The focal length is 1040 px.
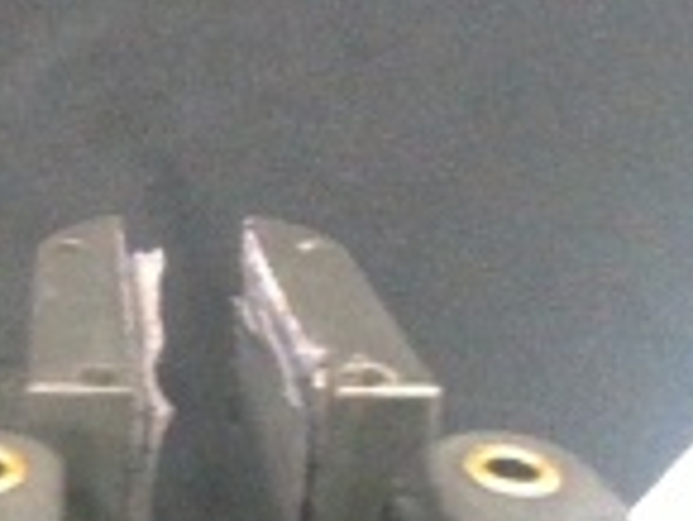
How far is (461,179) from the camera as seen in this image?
0.652 ft

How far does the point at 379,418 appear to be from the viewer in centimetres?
8.1

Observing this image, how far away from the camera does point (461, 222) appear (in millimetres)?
195

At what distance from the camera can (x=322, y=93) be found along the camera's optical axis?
200mm

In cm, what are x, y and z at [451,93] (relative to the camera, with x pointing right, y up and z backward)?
(1.9, 3.2, -20.6)

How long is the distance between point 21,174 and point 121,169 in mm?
18

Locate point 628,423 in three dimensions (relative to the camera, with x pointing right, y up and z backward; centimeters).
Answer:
(4.4, -2.6, -18.5)

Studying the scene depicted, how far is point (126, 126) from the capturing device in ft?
0.61

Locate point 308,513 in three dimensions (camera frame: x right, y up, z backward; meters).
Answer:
(-0.003, -0.020, -0.083)

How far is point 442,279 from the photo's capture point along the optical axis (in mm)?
189

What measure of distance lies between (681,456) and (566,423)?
1.7 centimetres

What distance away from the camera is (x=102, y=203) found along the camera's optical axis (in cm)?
18.0

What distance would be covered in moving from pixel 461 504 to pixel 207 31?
0.478 ft

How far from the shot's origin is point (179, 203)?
18.3cm

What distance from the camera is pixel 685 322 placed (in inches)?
7.66

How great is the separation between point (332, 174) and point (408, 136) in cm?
1.7

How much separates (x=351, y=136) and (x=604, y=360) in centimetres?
5.8

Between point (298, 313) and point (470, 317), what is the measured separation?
0.10 metres
